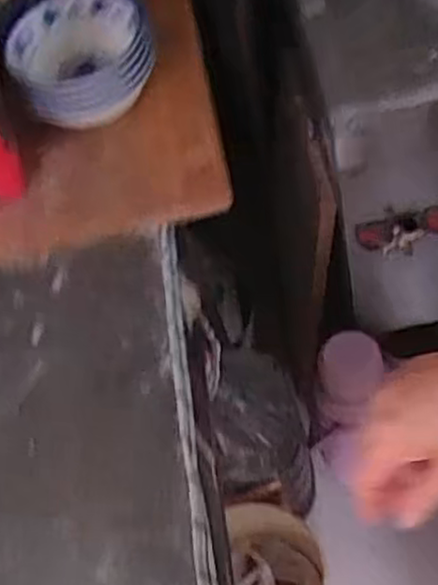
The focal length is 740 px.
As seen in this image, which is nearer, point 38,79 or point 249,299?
point 38,79

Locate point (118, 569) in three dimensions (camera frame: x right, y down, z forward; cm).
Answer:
(-8.0, 21.9, 57.4)

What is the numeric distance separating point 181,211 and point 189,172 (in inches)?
1.62

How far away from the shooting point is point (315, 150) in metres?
1.256

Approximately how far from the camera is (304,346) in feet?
5.411

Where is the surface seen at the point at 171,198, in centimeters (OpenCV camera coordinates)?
(-4.7, -9.5, 80.2)

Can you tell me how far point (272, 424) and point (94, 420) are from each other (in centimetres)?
47.4

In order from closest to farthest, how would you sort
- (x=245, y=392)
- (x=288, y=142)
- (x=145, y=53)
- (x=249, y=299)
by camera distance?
(x=145, y=53)
(x=245, y=392)
(x=288, y=142)
(x=249, y=299)

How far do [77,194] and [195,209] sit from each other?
12.4 centimetres

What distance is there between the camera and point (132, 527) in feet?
1.965

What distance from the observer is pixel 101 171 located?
2.659ft

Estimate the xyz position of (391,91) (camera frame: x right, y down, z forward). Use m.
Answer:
(0.201, -0.230, 0.874)

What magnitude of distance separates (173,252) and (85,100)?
0.572ft

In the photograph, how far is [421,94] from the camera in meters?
0.838

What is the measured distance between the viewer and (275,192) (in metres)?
1.387

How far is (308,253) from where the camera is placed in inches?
58.55

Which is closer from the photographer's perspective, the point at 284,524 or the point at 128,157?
the point at 128,157

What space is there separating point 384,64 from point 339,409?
54.9 cm

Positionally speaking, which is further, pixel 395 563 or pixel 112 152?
pixel 395 563

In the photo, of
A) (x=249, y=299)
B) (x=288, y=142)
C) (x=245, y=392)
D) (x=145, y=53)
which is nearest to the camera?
(x=145, y=53)

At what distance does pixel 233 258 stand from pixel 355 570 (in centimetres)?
63.8

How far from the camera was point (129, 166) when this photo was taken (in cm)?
81.3

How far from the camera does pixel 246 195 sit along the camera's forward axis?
4.587 feet
